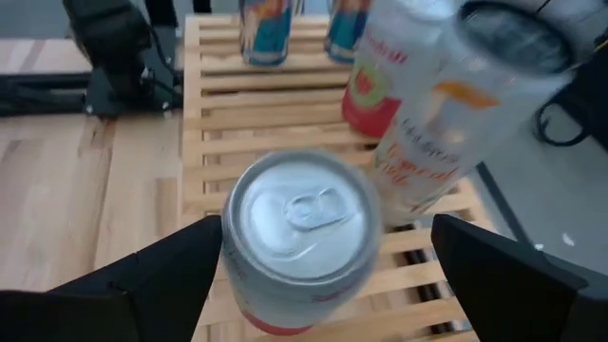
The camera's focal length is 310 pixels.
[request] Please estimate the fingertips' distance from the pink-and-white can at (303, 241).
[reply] 12mm
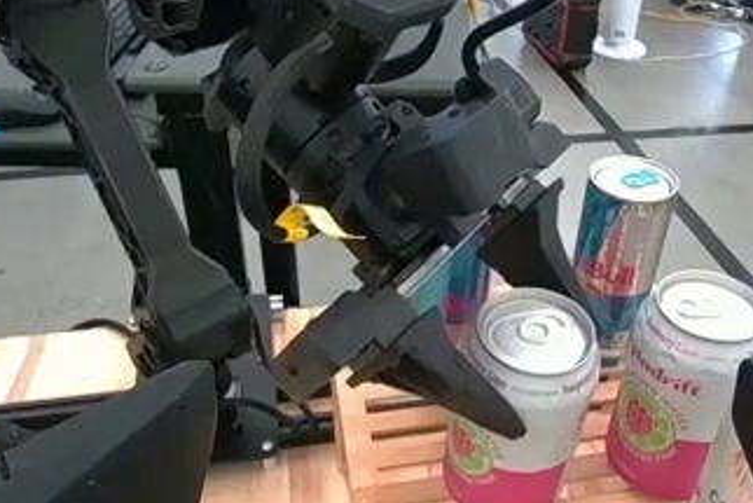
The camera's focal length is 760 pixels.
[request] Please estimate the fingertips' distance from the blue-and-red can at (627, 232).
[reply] 353mm
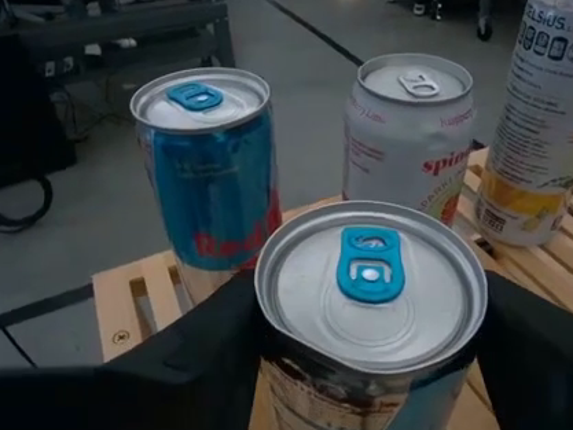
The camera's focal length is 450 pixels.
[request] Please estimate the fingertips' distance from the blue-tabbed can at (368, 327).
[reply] 24mm
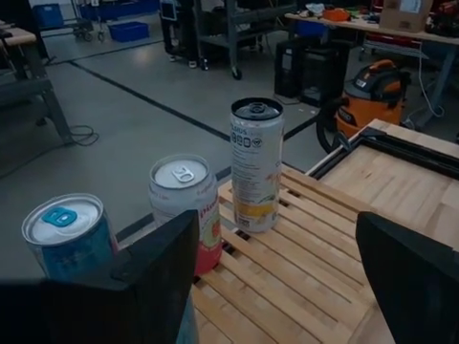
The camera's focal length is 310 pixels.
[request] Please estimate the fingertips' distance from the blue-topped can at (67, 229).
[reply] 171mm
